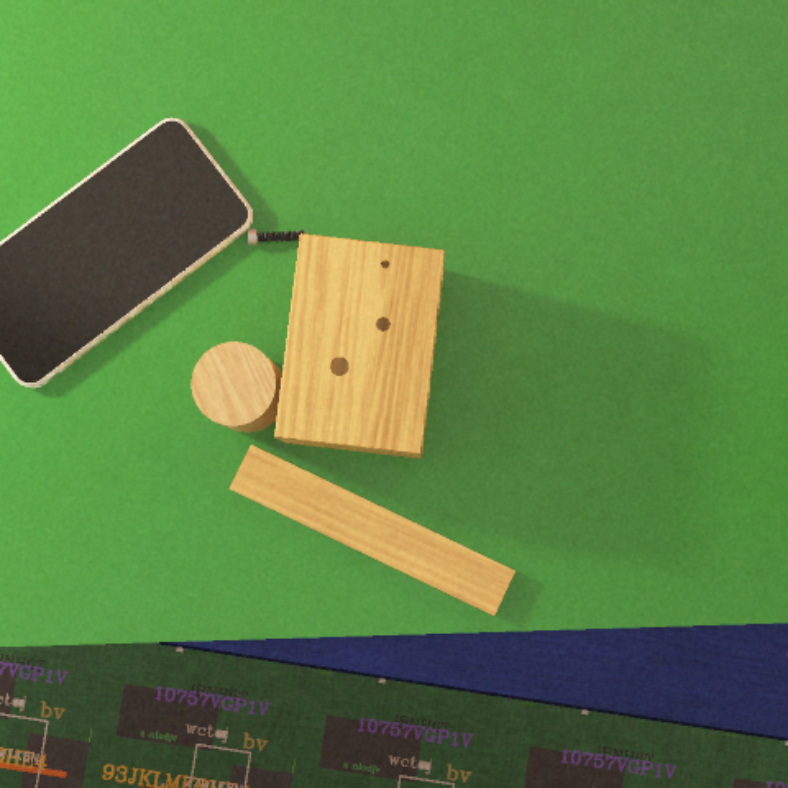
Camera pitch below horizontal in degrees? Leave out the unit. 85
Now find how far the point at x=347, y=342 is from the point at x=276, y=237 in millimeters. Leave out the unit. 91
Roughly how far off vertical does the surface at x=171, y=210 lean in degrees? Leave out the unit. 90
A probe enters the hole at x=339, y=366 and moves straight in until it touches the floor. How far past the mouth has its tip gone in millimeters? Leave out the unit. 7
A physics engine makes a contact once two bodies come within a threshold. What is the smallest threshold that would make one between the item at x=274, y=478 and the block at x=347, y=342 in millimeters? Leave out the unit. 9
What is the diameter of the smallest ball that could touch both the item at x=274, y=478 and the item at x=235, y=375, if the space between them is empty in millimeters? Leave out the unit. 7
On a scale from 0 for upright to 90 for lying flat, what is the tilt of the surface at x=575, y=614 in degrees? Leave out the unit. 90
